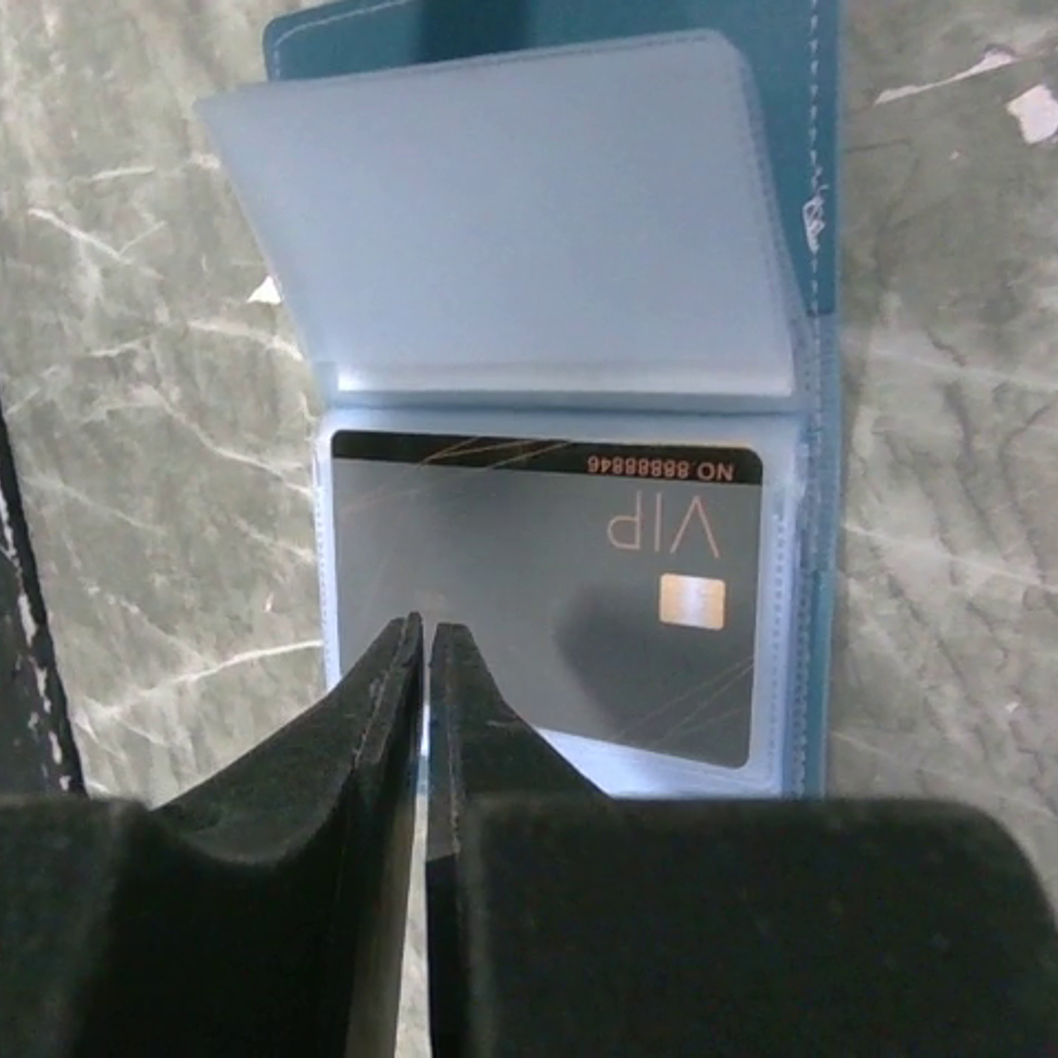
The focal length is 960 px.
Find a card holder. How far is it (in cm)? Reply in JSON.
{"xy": [510, 208], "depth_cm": 14.8}
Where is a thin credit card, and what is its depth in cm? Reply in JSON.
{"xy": [576, 545], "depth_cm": 16.8}
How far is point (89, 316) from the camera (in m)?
0.24
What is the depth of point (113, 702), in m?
0.27
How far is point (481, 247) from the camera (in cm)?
15.5
